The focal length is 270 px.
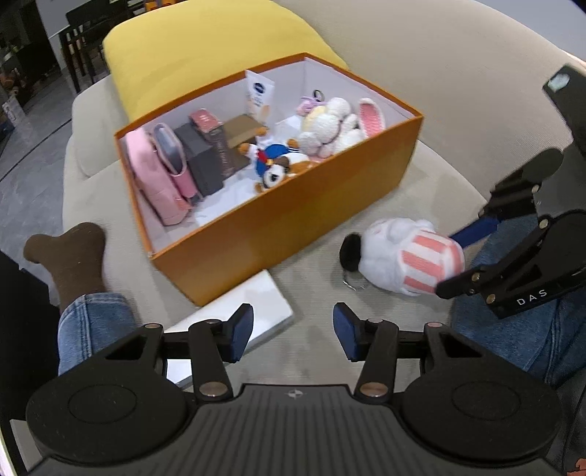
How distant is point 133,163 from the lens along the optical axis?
0.240 meters

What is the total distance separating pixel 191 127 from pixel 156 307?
8.42 inches

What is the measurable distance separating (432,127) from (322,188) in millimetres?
305

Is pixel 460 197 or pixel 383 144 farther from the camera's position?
pixel 460 197

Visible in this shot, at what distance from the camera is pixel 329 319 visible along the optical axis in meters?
0.249

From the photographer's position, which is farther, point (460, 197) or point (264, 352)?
point (460, 197)

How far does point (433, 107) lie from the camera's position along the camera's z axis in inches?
14.64

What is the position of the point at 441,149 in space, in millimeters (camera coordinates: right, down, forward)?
(250, -163, 391)

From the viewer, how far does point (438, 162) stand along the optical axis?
34.9 centimetres

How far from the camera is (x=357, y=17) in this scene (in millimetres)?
390

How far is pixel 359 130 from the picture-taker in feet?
0.962

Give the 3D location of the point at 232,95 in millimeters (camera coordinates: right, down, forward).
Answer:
(-81, -203, 319)

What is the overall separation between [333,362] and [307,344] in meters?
0.029

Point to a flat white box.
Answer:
(252, 300)

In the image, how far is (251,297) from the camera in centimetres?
25.0

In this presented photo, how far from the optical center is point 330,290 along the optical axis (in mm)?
263

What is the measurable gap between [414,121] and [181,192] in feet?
0.857

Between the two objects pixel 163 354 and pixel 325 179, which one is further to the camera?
pixel 325 179
